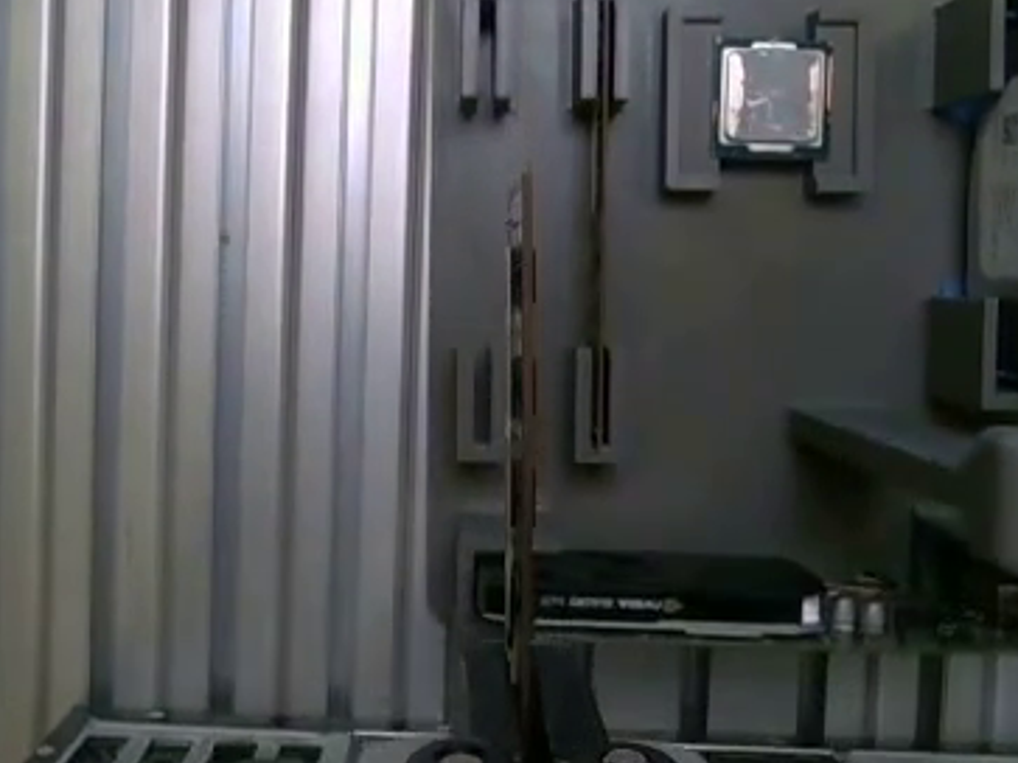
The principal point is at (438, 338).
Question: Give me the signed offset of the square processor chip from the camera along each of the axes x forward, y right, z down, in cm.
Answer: (34.0, 10.2, -7.3)

